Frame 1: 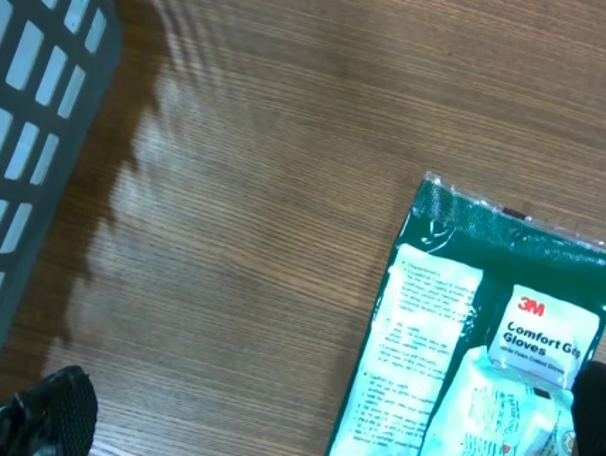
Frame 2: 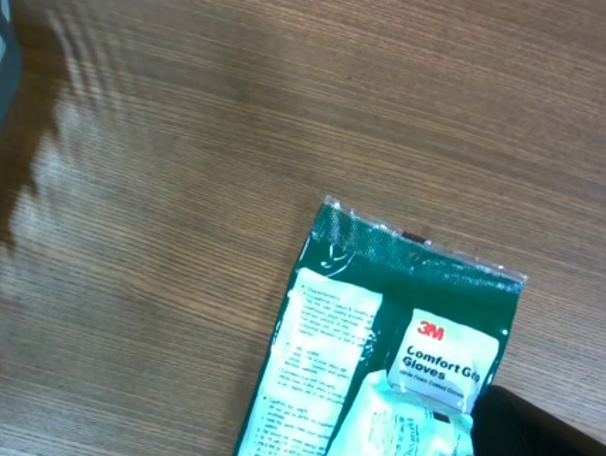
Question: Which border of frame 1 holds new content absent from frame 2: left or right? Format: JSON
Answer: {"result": "left"}

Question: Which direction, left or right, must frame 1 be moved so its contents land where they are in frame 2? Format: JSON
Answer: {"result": "left"}

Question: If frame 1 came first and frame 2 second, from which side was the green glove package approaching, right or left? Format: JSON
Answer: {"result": "right"}

